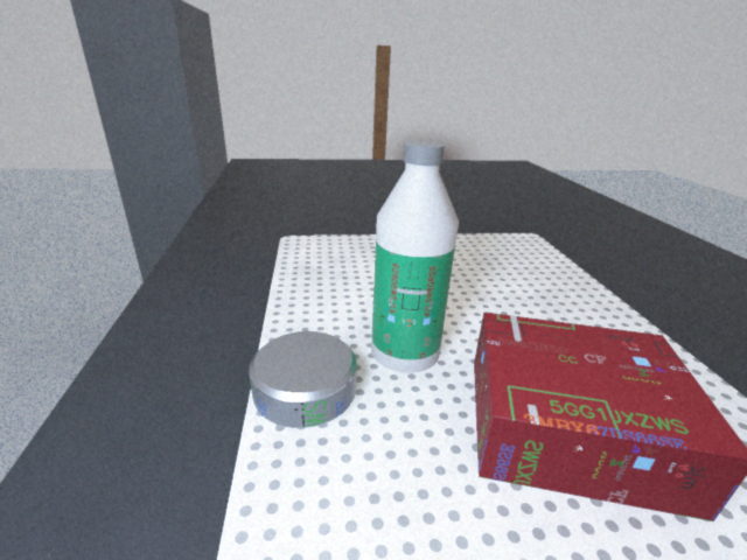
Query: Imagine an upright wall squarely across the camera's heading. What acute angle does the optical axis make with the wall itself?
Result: 62 degrees
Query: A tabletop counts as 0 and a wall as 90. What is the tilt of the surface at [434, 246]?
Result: 90 degrees
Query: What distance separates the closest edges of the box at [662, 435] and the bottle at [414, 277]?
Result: 3.2 centimeters
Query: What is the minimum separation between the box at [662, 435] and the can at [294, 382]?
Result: 9.8 centimeters
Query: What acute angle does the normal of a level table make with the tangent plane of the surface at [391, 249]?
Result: 0 degrees
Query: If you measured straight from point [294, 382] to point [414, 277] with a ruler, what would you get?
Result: 12.2 centimeters
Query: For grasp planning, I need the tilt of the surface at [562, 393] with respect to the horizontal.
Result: 0 degrees
